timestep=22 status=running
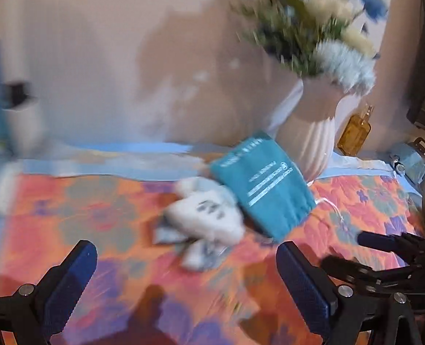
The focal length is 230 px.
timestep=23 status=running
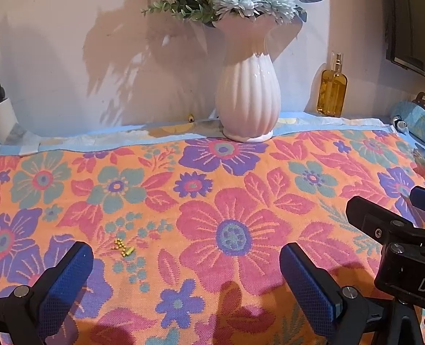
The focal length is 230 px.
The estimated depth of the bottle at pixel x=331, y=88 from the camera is 15.4in.
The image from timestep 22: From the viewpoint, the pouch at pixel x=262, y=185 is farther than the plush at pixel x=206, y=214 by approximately 2.0in.
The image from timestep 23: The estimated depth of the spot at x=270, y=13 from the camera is 8.2in.
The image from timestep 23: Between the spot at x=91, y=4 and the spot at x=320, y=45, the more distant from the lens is the spot at x=320, y=45.
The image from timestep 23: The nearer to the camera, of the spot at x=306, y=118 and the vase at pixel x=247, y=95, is the vase at pixel x=247, y=95.
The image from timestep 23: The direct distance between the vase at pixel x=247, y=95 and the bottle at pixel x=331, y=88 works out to 9.8in.
